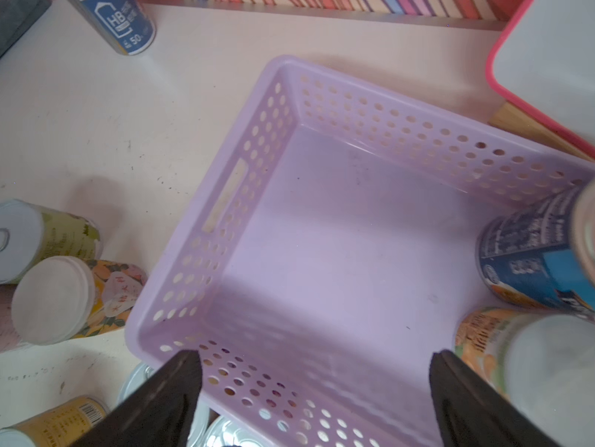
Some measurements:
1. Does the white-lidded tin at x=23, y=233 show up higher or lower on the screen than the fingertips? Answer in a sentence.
The white-lidded tin at x=23, y=233 is higher in the camera image.
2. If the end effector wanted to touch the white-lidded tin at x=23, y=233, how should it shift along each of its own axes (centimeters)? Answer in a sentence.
The gripper should go 28.0 cm to the left, 2.5 cm down and 14.0 cm forward.
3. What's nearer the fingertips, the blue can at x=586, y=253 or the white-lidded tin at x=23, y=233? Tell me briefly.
Should be the blue can.
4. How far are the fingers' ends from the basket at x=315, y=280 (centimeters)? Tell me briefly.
16.6 cm, roughly.
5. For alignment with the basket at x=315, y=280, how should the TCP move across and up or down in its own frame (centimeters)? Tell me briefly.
Shift 0.7 cm to the left and 7.9 cm down.
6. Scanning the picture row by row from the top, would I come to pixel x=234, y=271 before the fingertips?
Yes.
